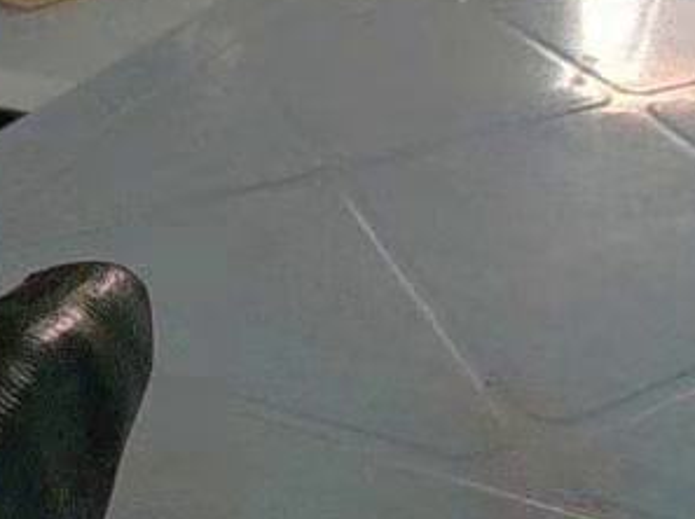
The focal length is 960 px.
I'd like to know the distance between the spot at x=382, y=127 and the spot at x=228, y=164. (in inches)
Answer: 2.0 in
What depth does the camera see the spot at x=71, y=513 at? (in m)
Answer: 0.082 m
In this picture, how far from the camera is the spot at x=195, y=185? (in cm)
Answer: 24.6 cm
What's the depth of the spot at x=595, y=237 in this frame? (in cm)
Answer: 23.4 cm
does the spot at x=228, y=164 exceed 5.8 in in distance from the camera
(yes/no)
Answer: Yes
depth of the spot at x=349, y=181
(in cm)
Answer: 25.1 cm
